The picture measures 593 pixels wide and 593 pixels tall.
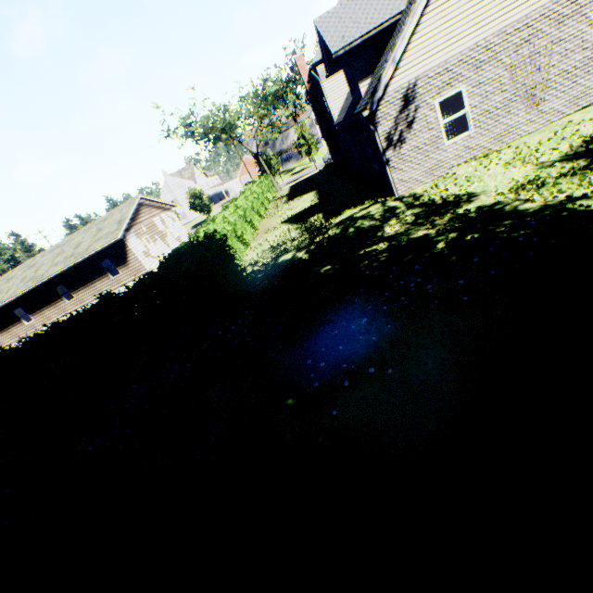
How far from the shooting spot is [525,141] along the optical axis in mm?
10180

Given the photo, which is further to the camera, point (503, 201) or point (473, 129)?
point (473, 129)

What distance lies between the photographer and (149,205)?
92.1ft

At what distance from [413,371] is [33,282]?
29.8 m

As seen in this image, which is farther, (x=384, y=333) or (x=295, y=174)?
(x=295, y=174)

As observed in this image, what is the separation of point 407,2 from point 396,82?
2.67 metres

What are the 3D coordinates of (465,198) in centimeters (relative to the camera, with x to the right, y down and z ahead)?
(512, -296, 898)

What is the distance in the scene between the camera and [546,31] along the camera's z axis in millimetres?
9539

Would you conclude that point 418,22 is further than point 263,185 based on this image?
No

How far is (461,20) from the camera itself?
9445 mm

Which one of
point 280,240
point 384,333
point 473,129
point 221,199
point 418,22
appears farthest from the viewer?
point 221,199

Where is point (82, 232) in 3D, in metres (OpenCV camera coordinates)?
(-19.43, -5.83, 26.86)

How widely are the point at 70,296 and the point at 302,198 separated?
77.2ft

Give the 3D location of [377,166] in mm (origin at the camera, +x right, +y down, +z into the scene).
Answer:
(3638, -5842, 13305)

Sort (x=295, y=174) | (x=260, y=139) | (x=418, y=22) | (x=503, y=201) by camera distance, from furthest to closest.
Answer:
(x=295, y=174)
(x=260, y=139)
(x=418, y=22)
(x=503, y=201)

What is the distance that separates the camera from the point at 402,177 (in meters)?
11.6

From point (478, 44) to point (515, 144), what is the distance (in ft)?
11.4

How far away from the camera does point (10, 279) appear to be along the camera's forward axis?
27.6 metres

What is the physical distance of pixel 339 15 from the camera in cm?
1102

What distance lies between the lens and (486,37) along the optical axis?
9.62 m

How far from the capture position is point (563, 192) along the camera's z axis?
6719 millimetres

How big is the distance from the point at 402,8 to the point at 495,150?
5769 mm

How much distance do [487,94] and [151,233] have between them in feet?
83.6
